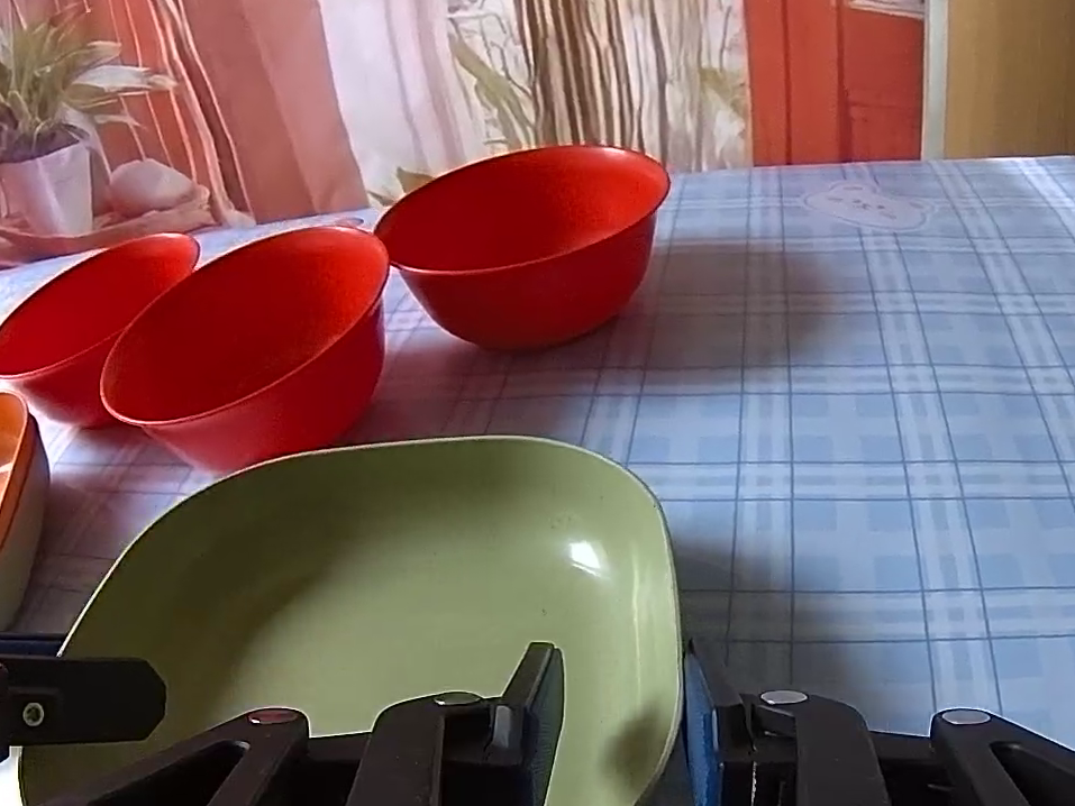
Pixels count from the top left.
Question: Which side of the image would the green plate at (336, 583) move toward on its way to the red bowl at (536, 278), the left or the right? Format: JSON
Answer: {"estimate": "right"}

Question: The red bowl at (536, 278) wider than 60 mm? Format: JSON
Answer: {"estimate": true}

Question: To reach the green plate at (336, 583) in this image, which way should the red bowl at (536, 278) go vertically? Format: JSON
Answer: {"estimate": "down"}

